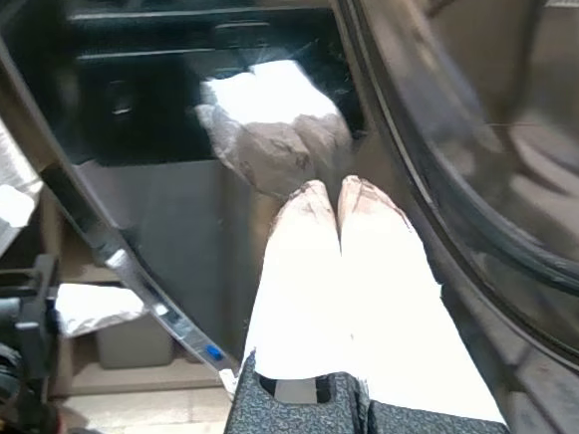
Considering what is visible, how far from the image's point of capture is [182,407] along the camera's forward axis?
6.491 feet

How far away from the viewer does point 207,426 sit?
1.892 m

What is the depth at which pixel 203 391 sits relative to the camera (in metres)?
2.025

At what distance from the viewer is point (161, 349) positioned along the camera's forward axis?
2.032m
